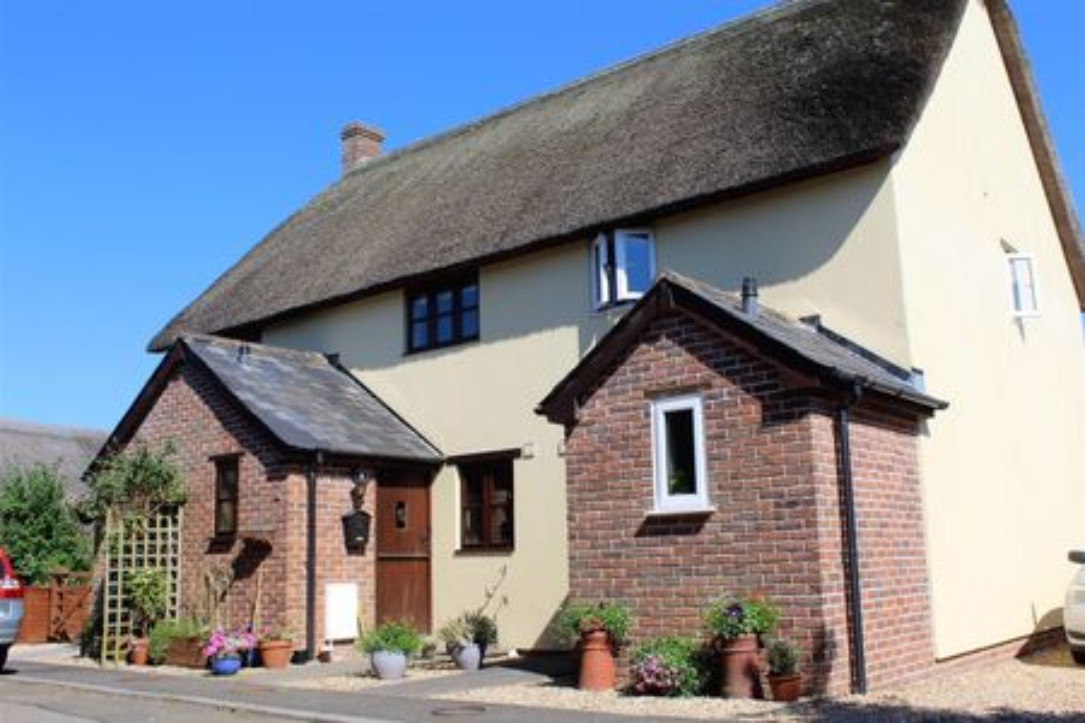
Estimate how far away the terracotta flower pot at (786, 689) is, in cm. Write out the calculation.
Edge pixels: (768, 686), (801, 686)
Physical size ~ 30.2 cm
Apparent size = 801 - 768 = 33 px
Focal length ~ 1100 px
Distance = focal length * physical size / apparent size = 1100 * 30.2 / 33 = 1006.7 cm
